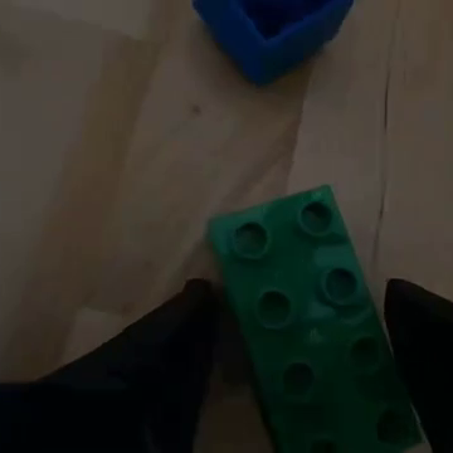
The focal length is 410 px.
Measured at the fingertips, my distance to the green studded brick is 1.4 centimeters.
